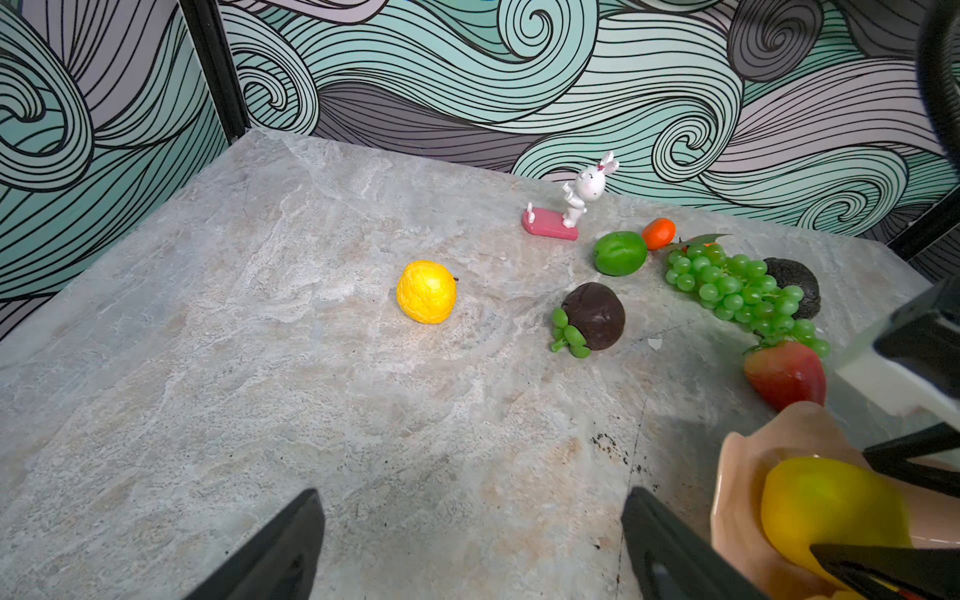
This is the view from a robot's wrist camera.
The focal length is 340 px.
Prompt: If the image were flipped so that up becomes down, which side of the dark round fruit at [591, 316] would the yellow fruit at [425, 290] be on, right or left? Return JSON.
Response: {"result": "left"}

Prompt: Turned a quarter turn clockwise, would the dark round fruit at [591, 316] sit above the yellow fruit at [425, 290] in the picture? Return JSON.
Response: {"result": "no"}

